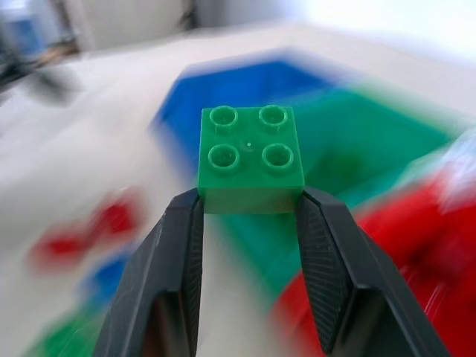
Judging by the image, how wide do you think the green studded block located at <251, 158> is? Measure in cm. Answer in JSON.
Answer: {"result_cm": 3.2}
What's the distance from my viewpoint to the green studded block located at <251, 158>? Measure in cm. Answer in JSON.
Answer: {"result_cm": 9.3}
